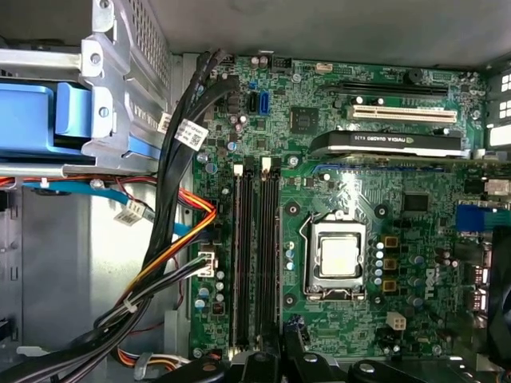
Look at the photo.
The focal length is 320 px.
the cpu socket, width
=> 0.049 metres.
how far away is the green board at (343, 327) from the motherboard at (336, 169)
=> 0.132 metres.
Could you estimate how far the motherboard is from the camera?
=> 0.257 metres.
